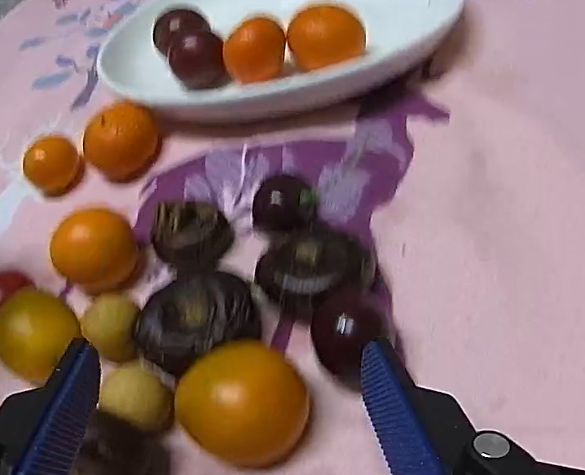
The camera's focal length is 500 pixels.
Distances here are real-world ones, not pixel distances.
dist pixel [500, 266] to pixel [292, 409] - 9.4 cm
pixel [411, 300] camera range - 17.6 cm
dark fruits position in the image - [195, 315]
